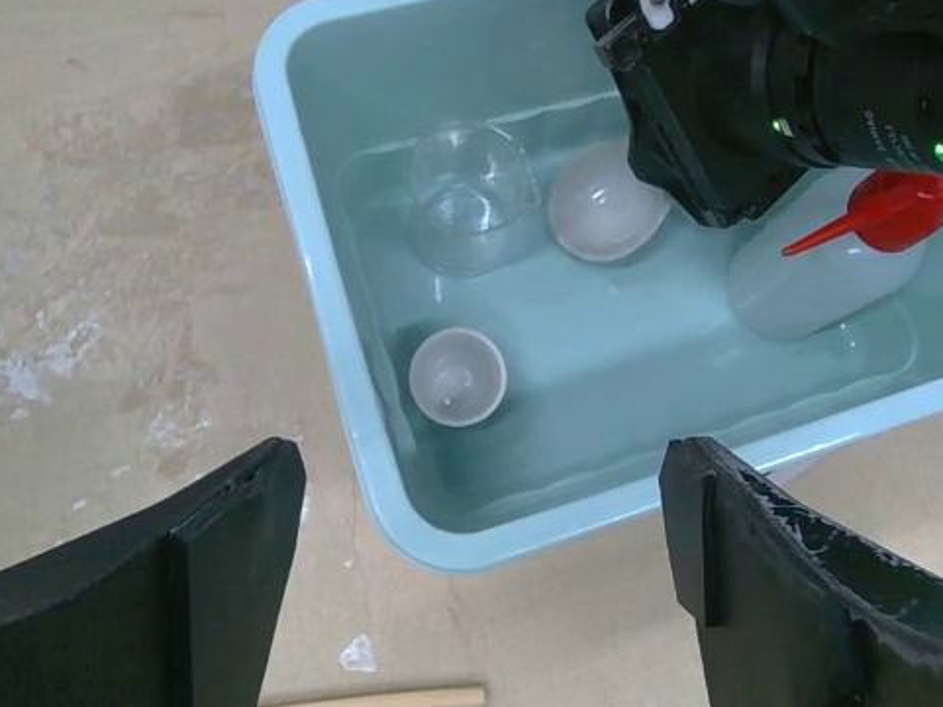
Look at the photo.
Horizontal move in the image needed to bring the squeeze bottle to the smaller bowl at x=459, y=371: left.
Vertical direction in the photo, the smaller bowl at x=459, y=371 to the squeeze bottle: up.
